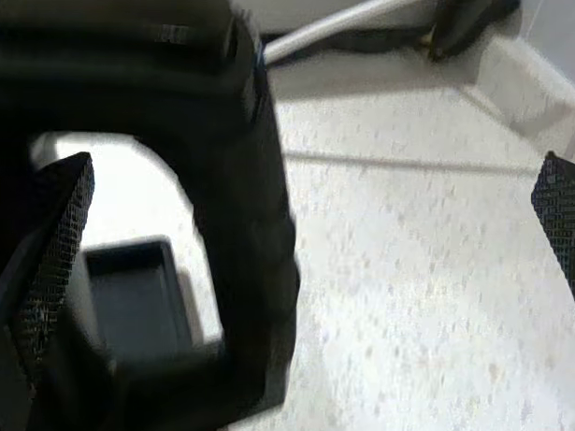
The z-distance from the camera to pixel 48,298 is 94 mm.
The z-distance from the camera to pixel 44,22 is 87 mm.
Pixel 352,302 is at a depth of 306 mm.
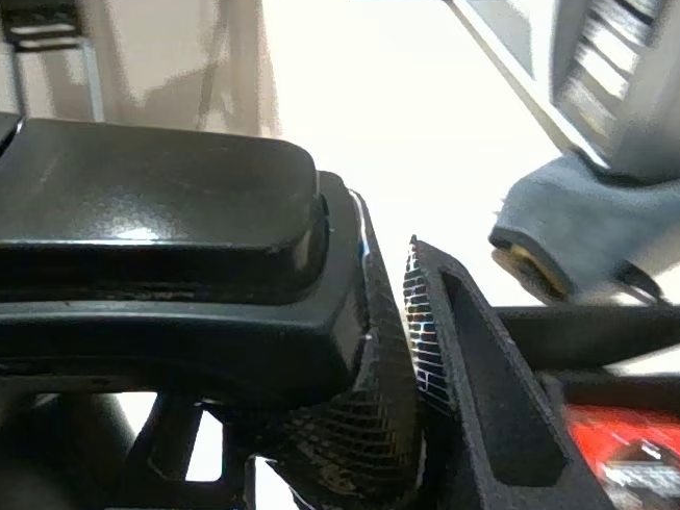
The z-distance from the camera to pixel 467,475 is 79 mm.
The z-distance from the camera to pixel 495,88 is 701 mm.
Pixel 321,25 is at a depth of 799 mm.
